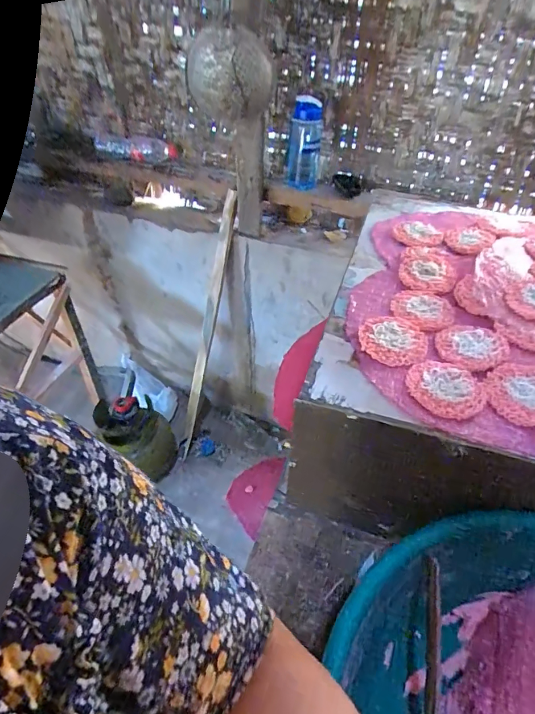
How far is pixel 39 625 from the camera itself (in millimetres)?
170

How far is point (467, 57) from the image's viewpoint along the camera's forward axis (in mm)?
876

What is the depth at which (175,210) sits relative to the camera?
127.0 centimetres

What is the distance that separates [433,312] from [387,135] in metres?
0.69

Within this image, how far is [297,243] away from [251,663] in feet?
3.39

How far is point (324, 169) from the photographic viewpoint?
1117 mm

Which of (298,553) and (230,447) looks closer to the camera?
(298,553)

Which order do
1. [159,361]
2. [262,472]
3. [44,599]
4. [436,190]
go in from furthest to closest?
[159,361], [262,472], [436,190], [44,599]

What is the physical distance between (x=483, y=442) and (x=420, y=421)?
0.06m

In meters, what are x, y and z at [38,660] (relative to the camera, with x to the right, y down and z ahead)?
(-0.092, 0.123, 0.171)

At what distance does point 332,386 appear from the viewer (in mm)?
468

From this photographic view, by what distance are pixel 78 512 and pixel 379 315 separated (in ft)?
1.44

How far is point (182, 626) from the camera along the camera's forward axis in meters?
0.23

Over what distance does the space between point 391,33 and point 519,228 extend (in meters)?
0.52

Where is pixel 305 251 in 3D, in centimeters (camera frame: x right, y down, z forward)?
(10.2, -28.1, 112.9)

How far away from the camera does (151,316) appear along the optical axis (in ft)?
4.85

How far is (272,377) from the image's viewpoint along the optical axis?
1.49m

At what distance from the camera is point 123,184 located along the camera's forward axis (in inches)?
50.81

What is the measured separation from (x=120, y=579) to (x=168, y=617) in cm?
3.9

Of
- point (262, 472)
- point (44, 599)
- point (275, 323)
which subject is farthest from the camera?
point (262, 472)

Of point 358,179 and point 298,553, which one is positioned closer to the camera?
point 298,553

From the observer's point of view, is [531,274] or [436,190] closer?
[531,274]

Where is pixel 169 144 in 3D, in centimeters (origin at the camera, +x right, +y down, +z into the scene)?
(-27.4, -59.3, 118.1)
